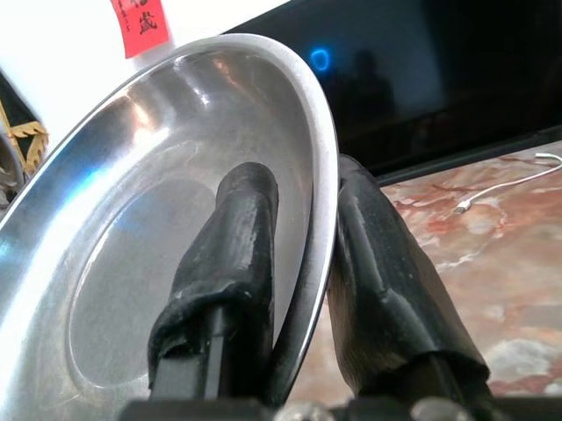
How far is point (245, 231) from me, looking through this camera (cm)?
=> approx. 6.4 centimeters
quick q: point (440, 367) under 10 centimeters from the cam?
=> yes
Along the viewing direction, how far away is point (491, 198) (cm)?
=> approx. 53.3 centimeters
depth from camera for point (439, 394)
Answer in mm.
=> approx. 61 millimeters
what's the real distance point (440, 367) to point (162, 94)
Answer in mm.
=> approx. 166 millimeters
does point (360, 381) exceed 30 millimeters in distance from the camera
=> yes
